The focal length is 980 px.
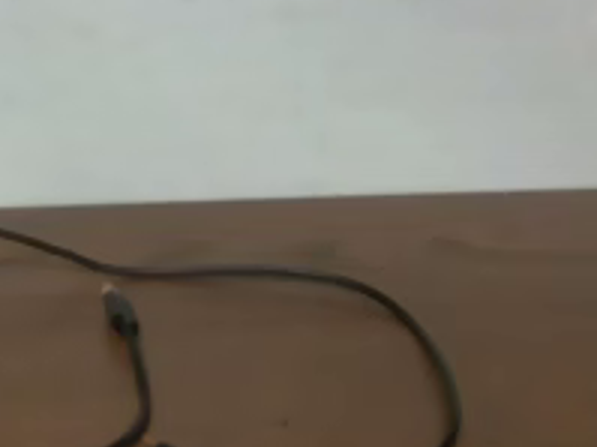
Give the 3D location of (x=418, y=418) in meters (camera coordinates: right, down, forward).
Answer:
(0.050, 0.084, 0.418)

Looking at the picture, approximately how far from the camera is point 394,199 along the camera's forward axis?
634 mm

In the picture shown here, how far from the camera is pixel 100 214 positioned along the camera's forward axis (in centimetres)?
60.2

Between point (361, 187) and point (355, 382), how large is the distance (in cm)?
21.9

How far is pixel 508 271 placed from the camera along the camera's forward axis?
546mm

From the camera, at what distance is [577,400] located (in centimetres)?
43.6

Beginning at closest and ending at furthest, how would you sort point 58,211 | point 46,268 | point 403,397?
1. point 403,397
2. point 46,268
3. point 58,211

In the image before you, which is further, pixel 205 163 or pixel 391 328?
pixel 205 163

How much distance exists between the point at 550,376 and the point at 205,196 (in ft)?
0.84

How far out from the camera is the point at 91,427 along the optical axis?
401 mm

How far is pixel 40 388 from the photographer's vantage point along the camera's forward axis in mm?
425

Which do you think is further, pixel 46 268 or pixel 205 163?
pixel 205 163

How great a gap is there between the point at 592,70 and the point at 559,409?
270 millimetres

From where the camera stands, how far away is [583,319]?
0.50 metres

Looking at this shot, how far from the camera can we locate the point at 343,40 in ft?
1.96

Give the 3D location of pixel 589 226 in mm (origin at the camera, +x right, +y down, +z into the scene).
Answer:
(167, 4, 603)

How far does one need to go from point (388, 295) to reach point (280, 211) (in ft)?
0.39

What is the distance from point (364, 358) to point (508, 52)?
0.804 feet

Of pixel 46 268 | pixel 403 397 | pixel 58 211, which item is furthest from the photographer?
pixel 58 211

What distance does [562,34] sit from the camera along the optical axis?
618mm

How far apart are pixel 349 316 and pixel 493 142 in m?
0.20

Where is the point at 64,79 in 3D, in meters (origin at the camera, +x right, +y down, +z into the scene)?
(-0.140, -0.085, 0.581)
